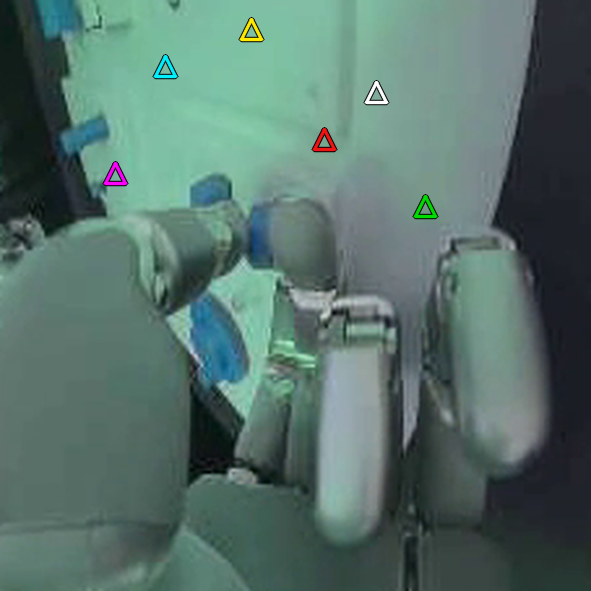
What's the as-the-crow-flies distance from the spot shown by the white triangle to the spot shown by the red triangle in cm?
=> 2.6 centimeters
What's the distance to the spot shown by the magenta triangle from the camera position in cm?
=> 26.7 centimeters
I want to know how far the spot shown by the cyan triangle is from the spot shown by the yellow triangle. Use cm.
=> 7.3 centimeters
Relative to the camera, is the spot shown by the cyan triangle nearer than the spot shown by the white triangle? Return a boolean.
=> False
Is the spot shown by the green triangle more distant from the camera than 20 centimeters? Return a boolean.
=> False
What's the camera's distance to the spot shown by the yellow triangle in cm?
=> 11.5 centimeters
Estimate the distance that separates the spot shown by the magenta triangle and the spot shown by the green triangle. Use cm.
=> 25.5 centimeters
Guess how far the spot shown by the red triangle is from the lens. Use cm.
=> 12.3 centimeters
